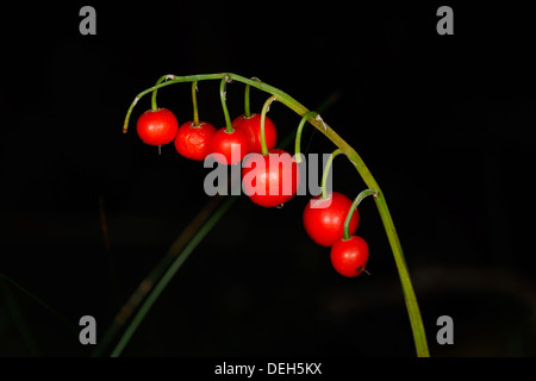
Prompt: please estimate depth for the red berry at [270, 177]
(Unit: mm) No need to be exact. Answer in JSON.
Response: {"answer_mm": 146}

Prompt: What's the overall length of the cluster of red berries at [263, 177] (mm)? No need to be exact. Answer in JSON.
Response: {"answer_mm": 38}

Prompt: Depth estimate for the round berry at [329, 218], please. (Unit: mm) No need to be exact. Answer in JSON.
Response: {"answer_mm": 152}

